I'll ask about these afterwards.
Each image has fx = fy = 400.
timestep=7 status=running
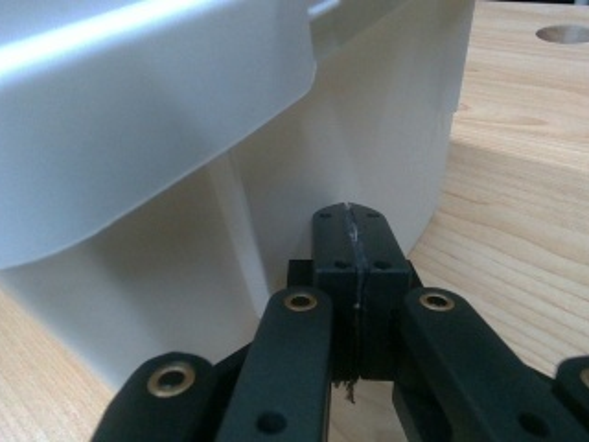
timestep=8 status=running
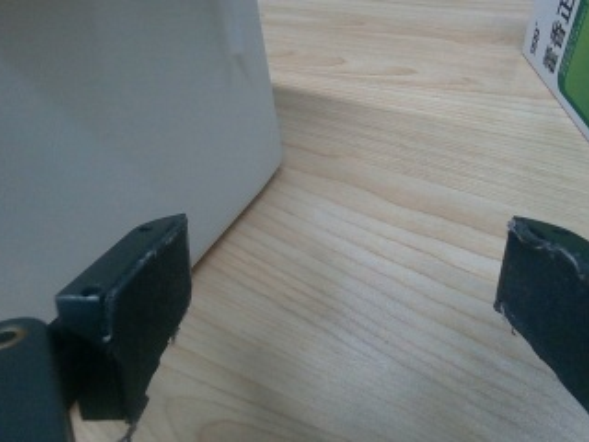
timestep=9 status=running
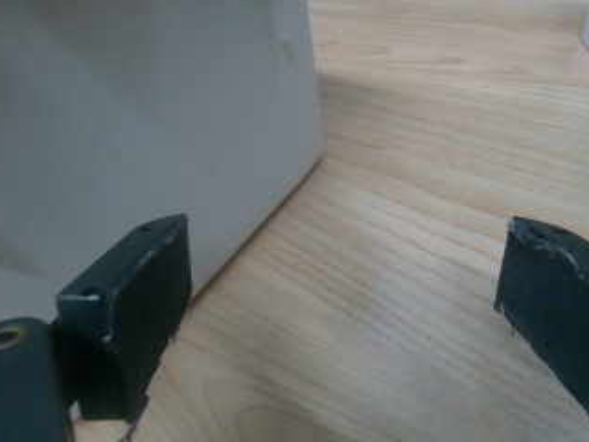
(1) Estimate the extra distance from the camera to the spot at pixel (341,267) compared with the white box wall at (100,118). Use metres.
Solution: That's about 0.052 m.
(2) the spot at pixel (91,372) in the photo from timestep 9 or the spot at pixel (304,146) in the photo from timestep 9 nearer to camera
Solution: The spot at pixel (91,372) in the photo from timestep 9.
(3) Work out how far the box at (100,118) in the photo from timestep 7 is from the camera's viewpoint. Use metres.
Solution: Maybe 0.049 m.
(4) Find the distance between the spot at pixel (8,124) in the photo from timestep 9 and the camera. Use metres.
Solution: It's 0.081 m away.
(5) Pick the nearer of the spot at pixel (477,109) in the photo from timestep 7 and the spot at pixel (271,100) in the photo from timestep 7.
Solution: Looks like the spot at pixel (271,100) in the photo from timestep 7.
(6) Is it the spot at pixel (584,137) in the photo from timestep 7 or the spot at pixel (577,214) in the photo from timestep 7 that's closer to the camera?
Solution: That's the spot at pixel (577,214) in the photo from timestep 7.
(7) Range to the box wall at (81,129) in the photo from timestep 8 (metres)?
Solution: The depth is 0.102 m.
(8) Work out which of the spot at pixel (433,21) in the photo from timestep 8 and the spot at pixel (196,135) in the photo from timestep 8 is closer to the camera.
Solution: The spot at pixel (196,135) in the photo from timestep 8, by the look of it.
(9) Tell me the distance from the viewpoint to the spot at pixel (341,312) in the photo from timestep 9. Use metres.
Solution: Somewhere near 0.136 m.
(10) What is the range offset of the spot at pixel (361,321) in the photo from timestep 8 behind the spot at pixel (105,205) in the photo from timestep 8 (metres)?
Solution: Roughly 0.021 m farther from the camera.
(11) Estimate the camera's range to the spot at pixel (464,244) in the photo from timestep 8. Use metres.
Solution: About 0.151 m.
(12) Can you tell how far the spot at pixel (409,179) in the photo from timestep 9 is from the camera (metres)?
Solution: The camera is 0.175 m from the spot at pixel (409,179) in the photo from timestep 9.
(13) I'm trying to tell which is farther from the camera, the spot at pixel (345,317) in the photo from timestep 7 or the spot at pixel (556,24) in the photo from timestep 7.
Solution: the spot at pixel (556,24) in the photo from timestep 7
